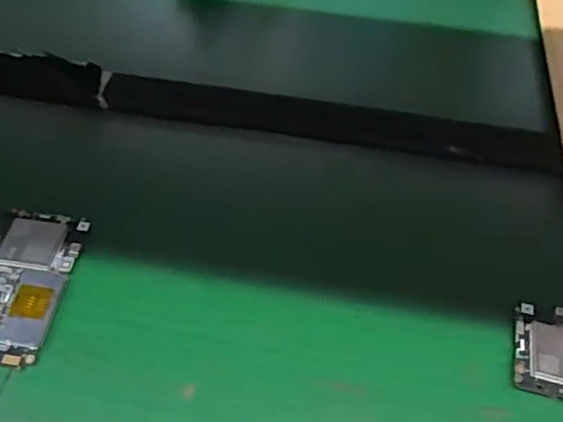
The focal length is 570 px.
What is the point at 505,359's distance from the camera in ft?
1.24

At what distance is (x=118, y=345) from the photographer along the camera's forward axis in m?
0.35

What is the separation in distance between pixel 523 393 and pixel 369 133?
292mm

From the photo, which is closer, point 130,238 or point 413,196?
point 130,238

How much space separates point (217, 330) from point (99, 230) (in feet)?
0.42

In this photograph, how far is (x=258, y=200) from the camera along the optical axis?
52.4 centimetres

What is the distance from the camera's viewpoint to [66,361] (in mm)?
345

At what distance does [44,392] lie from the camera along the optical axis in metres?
0.33

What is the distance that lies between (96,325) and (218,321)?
8.0cm

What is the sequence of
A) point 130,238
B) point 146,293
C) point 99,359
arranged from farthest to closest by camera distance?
point 130,238 > point 146,293 > point 99,359

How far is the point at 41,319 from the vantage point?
36.7 centimetres

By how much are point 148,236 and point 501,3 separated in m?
0.50

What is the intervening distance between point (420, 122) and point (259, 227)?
0.19 metres

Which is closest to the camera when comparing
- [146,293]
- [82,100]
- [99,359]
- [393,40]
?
[99,359]

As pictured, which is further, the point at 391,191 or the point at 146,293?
the point at 391,191

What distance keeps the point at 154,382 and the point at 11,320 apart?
10.7 centimetres

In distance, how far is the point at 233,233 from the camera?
1.633ft

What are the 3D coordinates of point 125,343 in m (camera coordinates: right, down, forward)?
(-0.100, 0.085, 0.353)

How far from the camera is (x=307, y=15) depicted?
704 millimetres

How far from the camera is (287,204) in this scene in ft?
1.74

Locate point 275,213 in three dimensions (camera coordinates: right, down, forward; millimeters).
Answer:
(-7, 4, 523)

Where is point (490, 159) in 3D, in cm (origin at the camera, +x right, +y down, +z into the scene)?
(19.0, -4.5, 54.4)
